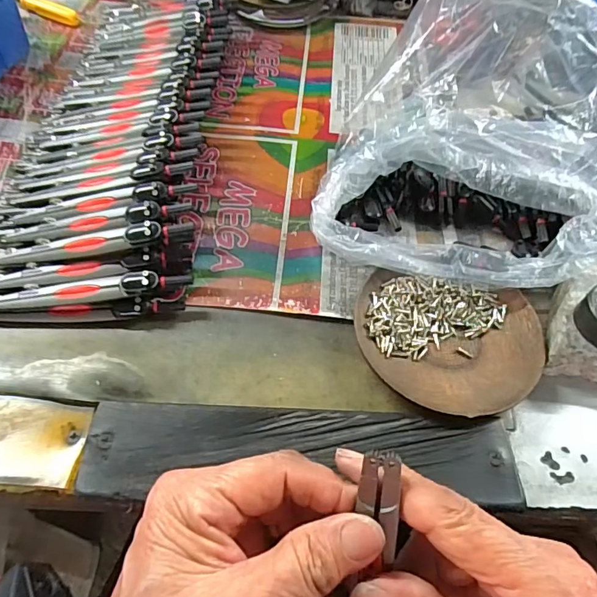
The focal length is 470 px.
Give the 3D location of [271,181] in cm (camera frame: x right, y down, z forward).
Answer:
(-2.1, -9.5, 38.0)

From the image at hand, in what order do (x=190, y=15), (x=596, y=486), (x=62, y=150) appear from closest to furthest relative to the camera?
(x=596, y=486), (x=62, y=150), (x=190, y=15)

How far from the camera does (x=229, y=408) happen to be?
261mm

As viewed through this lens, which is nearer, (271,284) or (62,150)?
(271,284)

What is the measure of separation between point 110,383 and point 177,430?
0.05 metres

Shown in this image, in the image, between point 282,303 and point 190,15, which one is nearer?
point 282,303

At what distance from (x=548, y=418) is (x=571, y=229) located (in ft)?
0.42

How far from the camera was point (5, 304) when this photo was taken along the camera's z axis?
0.29 metres

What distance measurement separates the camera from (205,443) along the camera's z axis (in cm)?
25.5

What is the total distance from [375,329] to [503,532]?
0.15m

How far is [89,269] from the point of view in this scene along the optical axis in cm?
29.8

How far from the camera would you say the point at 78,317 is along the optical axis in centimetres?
29.4

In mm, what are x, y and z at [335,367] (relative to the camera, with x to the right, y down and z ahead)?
(23, 42, 292)

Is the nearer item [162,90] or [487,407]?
[487,407]

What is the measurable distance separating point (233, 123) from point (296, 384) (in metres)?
0.26

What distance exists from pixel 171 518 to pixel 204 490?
0.01 metres

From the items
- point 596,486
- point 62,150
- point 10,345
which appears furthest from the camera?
point 62,150

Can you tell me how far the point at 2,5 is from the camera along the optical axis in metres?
0.42

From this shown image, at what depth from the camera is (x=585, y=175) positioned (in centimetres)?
32.9

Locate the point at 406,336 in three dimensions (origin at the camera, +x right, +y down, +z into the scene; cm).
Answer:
(6.8, 2.4, 29.4)

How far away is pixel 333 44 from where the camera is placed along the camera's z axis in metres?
0.51

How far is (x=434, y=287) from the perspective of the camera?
31.1cm

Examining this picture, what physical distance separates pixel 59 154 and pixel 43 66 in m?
0.17
